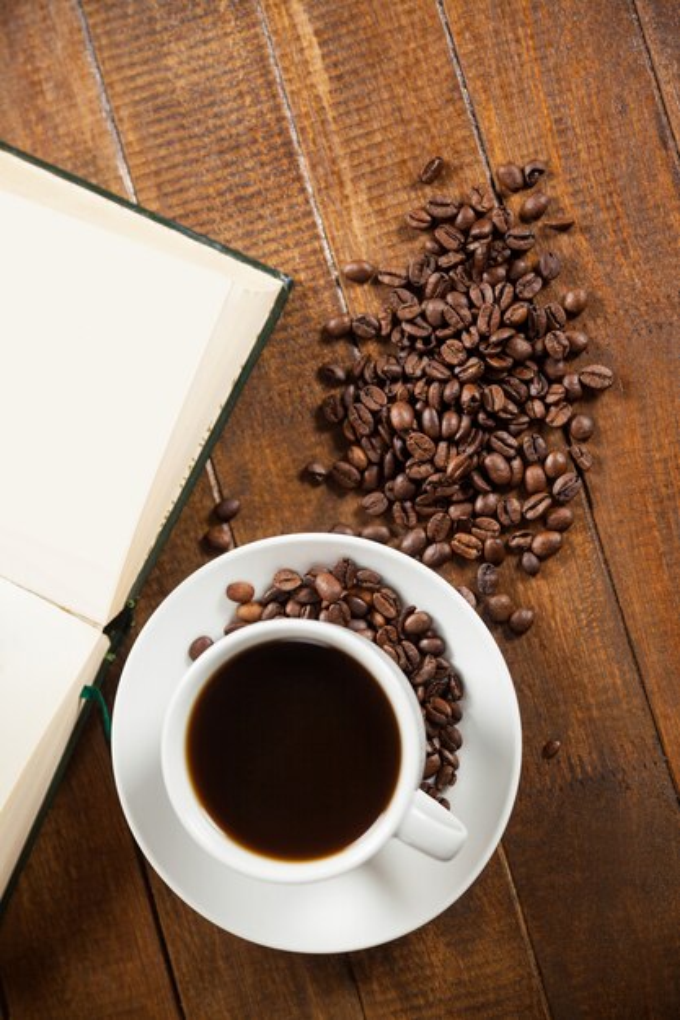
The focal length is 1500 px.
**Question:** What does the pile of coffee beans at pixel (465,391) measure across (centimeters)? Just the number.
**Answer:** 11.3

**Question:** Give your best guess for how wide the white coffee cup at pixel (393,818) is. Answer in centimeters. Just the number.
**Answer:** 8.8

**Question:** So how far away from us is the pile of coffee beans at pixel (465,391) in this picture (centimeters)? Just the number.
**Answer:** 58.5

**Question:** Find the distance between the cup handle at pixel (431,828) and the camera. Answer in centimeters. Just the number.
**Answer:** 48.8

**Question:** To pick up the white saucer at pixel (387,874), how wide is it across (centimeters)? Just the number.
**Answer:** 15.1

